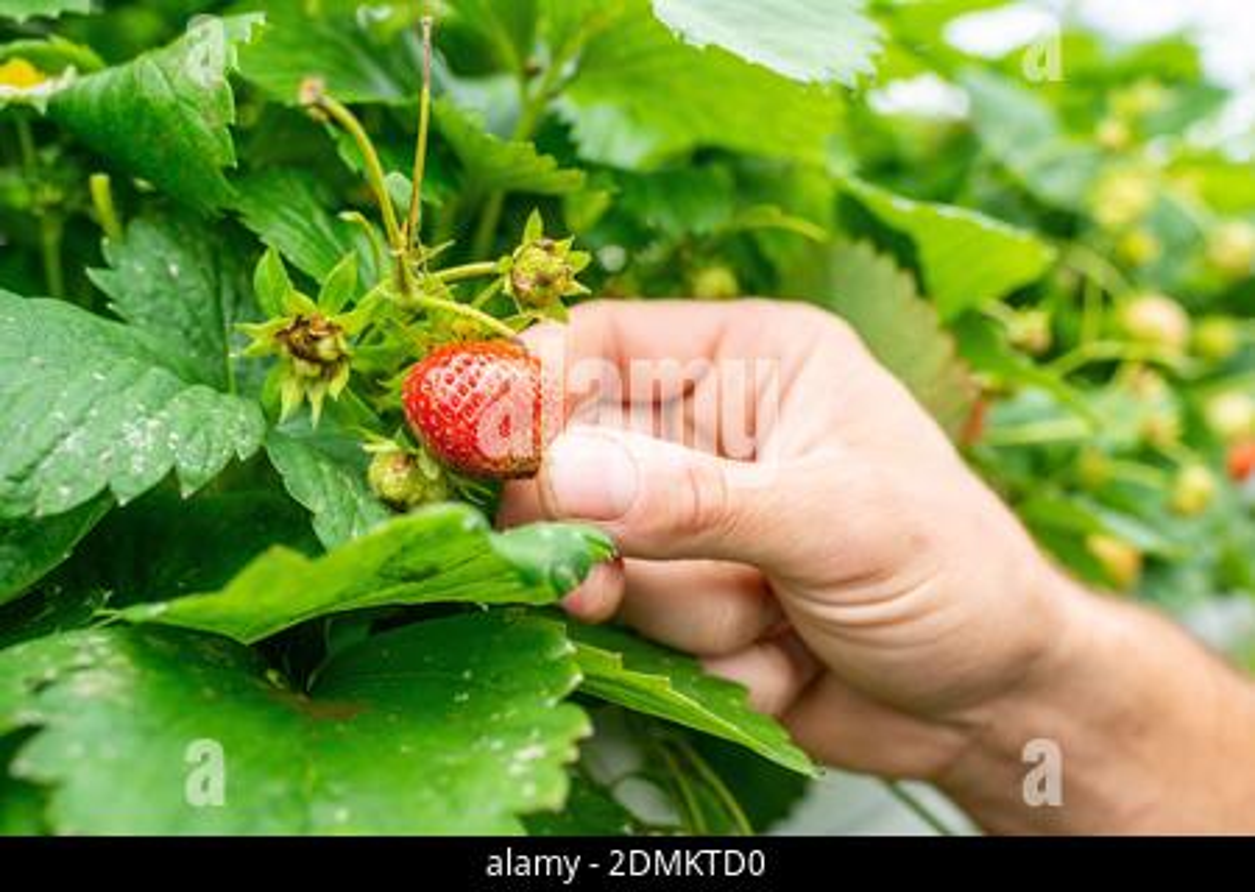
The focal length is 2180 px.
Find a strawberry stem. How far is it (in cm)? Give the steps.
Position in the image: (422, 146)
Edges: (414, 246), (430, 18)
Size in pixels = sqrt((430 - 414)^2 + (246 - 18)^2) = 229 px
Real size: about 4.7 cm
Distance = focal length * real size / size in pixels = 2180 * 4.7 / 229 = 44.7 cm
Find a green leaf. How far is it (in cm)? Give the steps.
Position in the image: (391, 572)
Edges: (129, 617), (609, 544)
Size in pixels = sqrt((609 - 129)^2 + (617 - 544)^2) = 486 px
Real size: about 9.5 cm
Distance = focal length * real size / size in pixels = 2180 * 9.5 / 486 = 42.6 cm
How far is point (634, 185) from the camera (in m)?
0.593
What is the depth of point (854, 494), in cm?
54.6
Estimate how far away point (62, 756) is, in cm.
40.7
